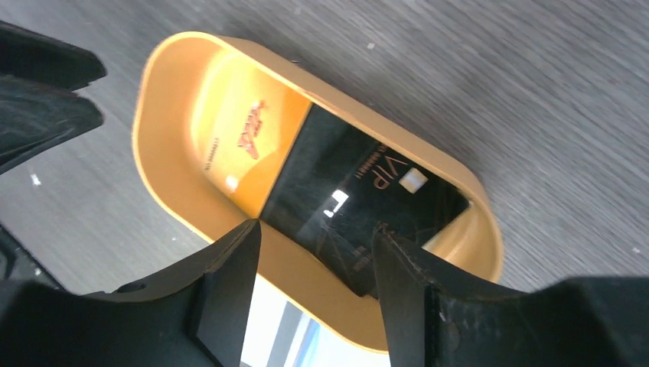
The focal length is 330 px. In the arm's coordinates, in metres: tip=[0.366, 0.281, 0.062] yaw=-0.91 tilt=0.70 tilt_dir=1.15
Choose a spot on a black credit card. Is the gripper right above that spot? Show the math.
Black credit card: pixel (360, 199)
Where the gripper would land: (337, 205)
Error right in the image ≈ 0.013 m
Error up in the image ≈ 0.005 m
Image right, in the arm's axes = (cos(yaw), sin(yaw)) = (cos(-0.91), sin(-0.91)) = (0.614, -0.790)
Image up, in the arm's axes = (-sin(yaw), cos(yaw)) = (0.790, 0.614)
Move = error right × image right + error up × image up = 0.013 × (0.614, -0.790) + 0.005 × (0.790, 0.614) = (0.012, -0.007) m
Goal = tip + move = (0.366, 0.281) + (0.012, -0.007) = (0.378, 0.274) m
Distance to move = √(0.012² + (-0.007)²) = 0.014 m
Lined up (within 0.02 m)? 0.014 < 0.02, so yes
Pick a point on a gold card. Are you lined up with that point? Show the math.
Gold card: pixel (237, 138)
Where the gripper would land: (337, 205)
Error right in the image ≈ -0.062 m
Error up in the image ≈ 0.033 m
Image right, in the arm's axes = (cos(yaw), sin(yaw)) = (cos(-0.91), sin(-0.91)) = (0.614, -0.790)
Image up, in the arm's axes = (-sin(yaw), cos(yaw)) = (0.790, 0.614)
Move = error right × image right + error up × image up = -0.062 × (0.614, -0.790) + 0.033 × (0.790, 0.614) = (-0.012, 0.069) m
Goal = tip + move = (0.366, 0.281) + (-0.012, 0.069) = (0.354, 0.350) m
Distance to move = √((-0.012)² + 0.069²) = 0.070 m
Lined up (within 0.02 m)? 0.070 ≥ 0.02, so no
